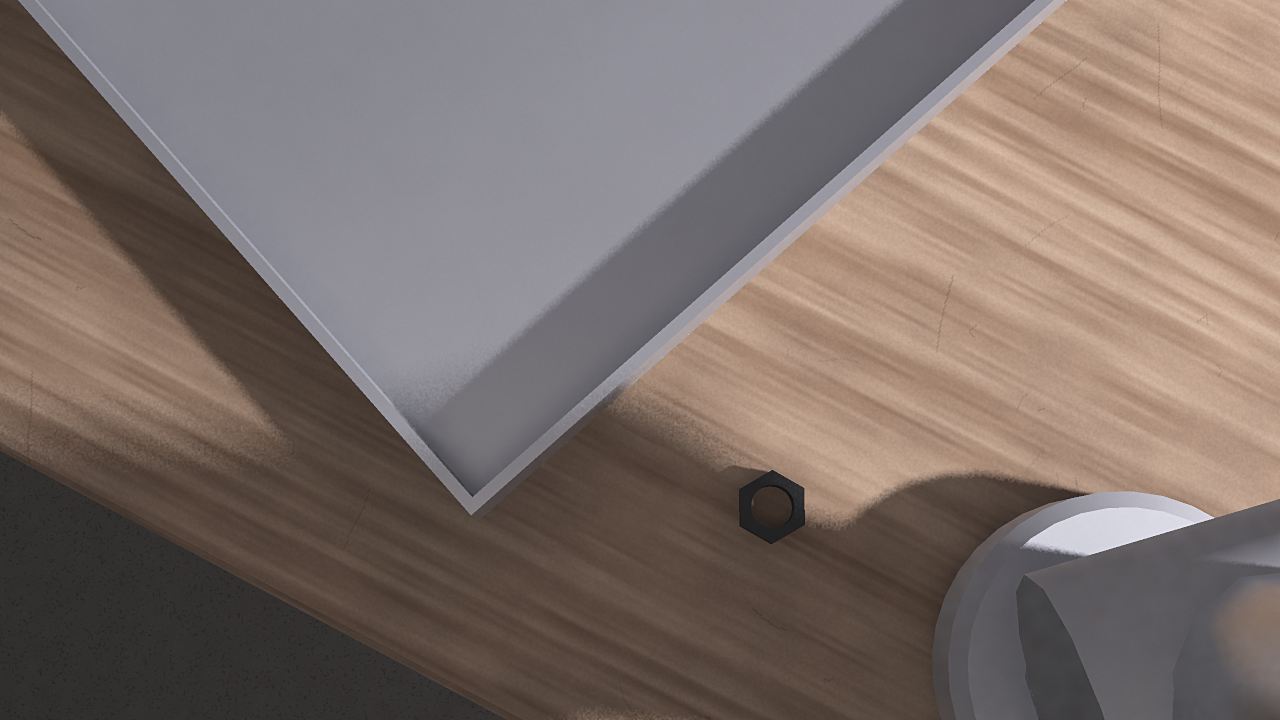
the nut at pixel <792, 493> depth (centimetres) = 52
sensor-to-point at <1100, 402> distance (centimetres) = 53
depth reading for the point at <600, 26> (centimetres) = 54
the point at <579, 244> z-depth (centimetres) = 53
camera range to the point at <865, 341> (centimetres) = 53
the point at <171, 522> depth from viewpoint (centimetres) = 53
spatial distance the point at <1100, 402> to the nut at pixel <792, 493> (centimetres) = 8
